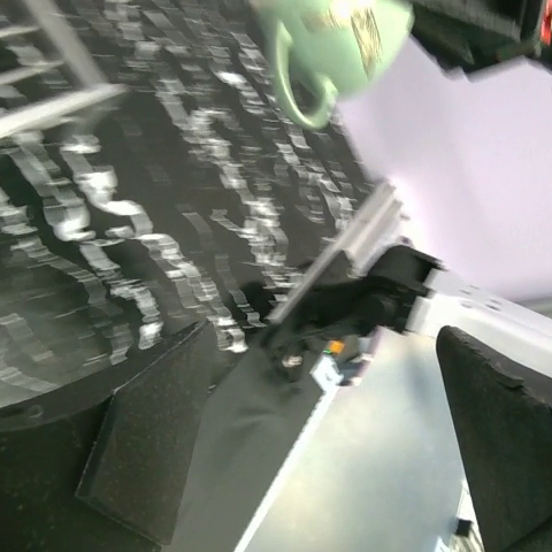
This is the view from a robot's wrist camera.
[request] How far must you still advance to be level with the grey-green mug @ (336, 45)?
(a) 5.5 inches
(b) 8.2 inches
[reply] (a) 5.5 inches
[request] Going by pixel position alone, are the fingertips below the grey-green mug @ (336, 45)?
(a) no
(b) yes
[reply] (b) yes
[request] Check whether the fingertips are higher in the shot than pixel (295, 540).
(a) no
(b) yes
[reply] (b) yes
